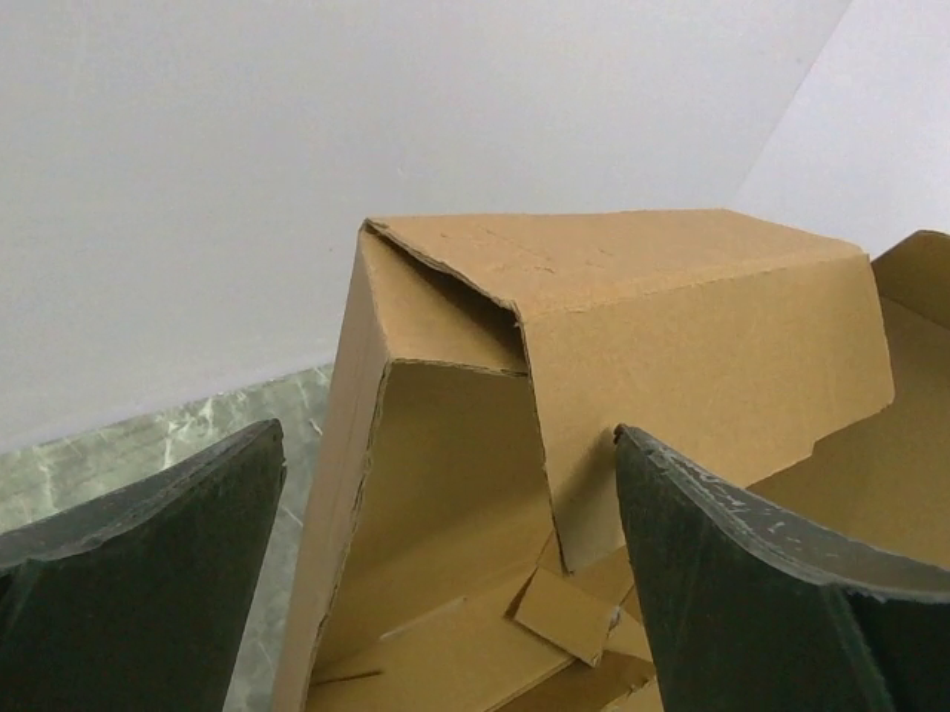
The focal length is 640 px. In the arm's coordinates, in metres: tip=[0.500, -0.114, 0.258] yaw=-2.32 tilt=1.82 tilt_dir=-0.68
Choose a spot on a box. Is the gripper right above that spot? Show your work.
Box: at (542, 327)
Where the gripper would land: (447, 435)
Offset right in the picture ≈ 0.014 m
Offset up in the picture ≈ 0.008 m
Picture right, in the arm's axes = (cos(yaw), sin(yaw)) = (cos(-2.32), sin(-2.32)) = (-0.681, -0.732)
Picture up, in the arm's axes = (-sin(yaw), cos(yaw)) = (0.732, -0.681)
Move = offset right × picture right + offset up × picture up = 0.014 × (-0.681, -0.732) + 0.008 × (0.732, -0.681) = (-0.004, -0.016) m
Goal = tip + move = (0.500, -0.114) + (-0.004, -0.016) = (0.496, -0.130) m
Distance to move = √((-0.004)² + (-0.016)²) = 0.016 m
Lined up (within 0.02 m)? 0.016 < 0.02, so yes
